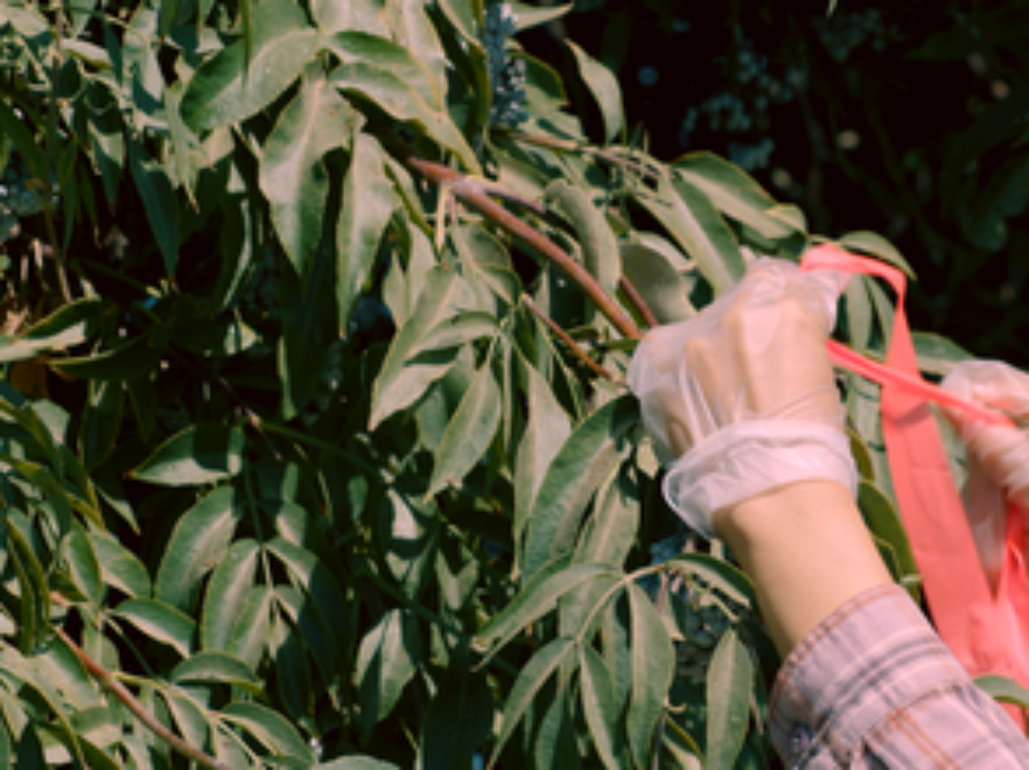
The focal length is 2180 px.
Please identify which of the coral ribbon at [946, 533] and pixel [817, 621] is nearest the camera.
pixel [817, 621]

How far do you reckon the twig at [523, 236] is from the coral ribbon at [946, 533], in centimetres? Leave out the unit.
24.4

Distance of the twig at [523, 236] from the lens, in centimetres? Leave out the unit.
95.3

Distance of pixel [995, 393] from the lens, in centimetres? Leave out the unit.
108.6

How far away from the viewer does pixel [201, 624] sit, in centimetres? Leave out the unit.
98.3

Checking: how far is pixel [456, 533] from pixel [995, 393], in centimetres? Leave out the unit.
27.9

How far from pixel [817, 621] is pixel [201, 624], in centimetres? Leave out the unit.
29.2

